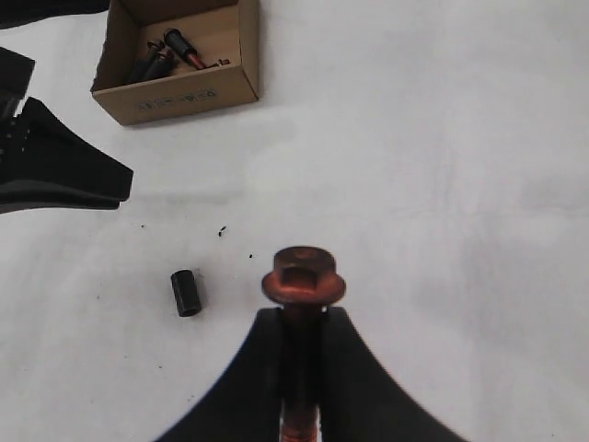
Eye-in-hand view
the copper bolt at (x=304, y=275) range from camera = 101 mm
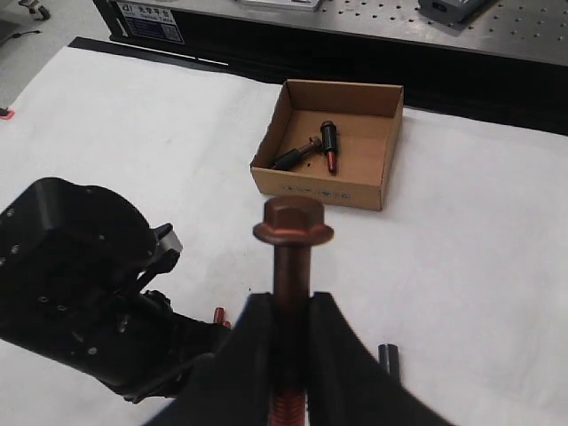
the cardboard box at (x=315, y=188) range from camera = 475 mm
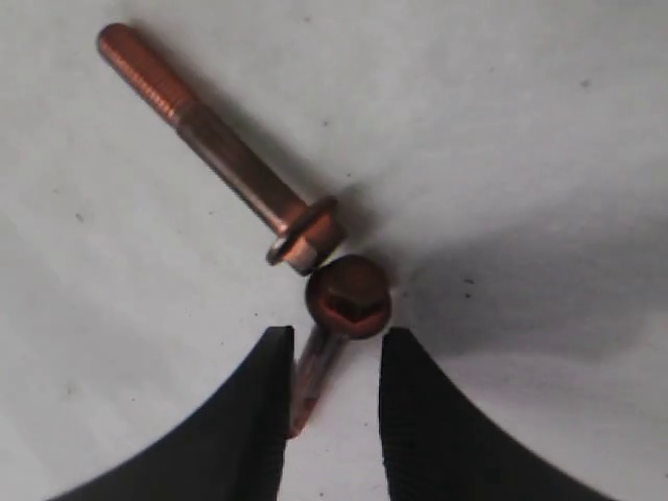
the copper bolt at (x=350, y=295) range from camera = 108 mm
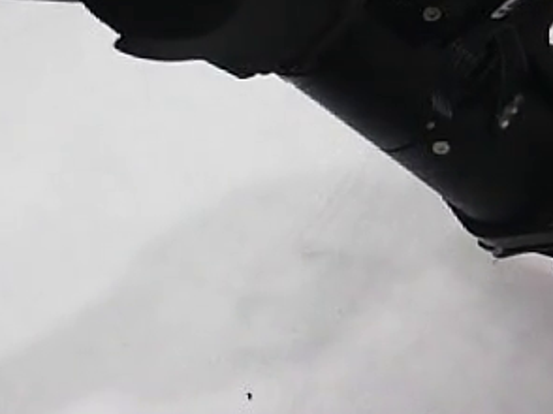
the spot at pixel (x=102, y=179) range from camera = 566 mm
